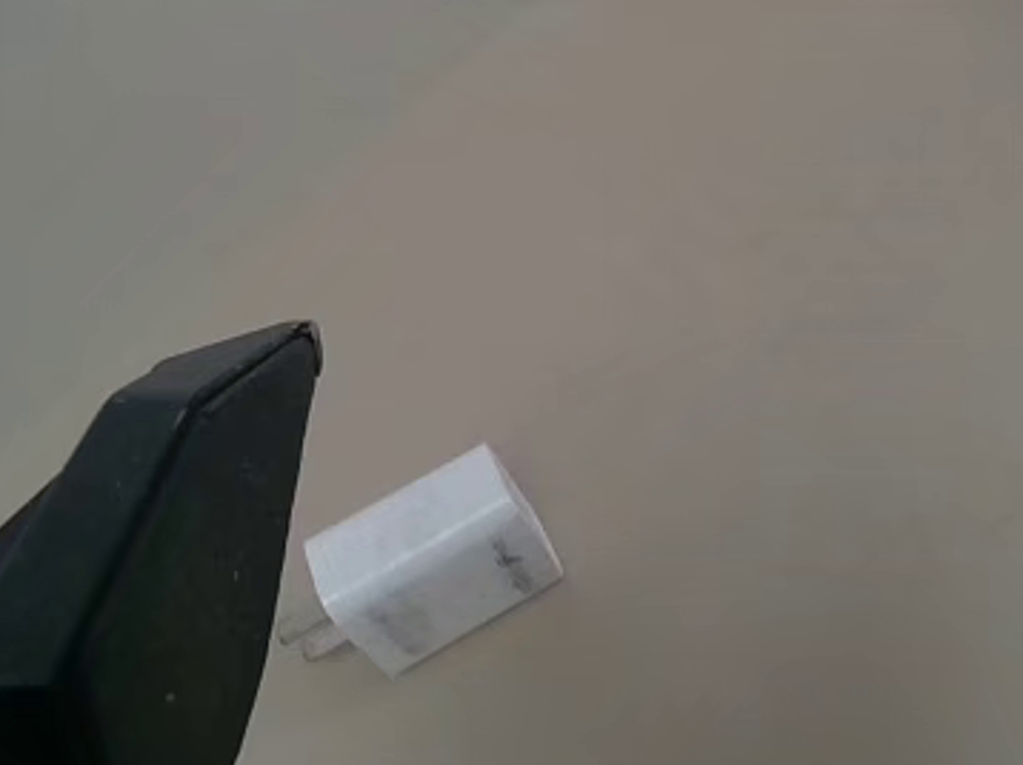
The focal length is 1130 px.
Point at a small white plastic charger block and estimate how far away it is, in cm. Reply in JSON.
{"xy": [452, 546], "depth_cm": 22.7}
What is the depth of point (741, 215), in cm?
30.9
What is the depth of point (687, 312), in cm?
29.3
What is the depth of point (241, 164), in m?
0.400
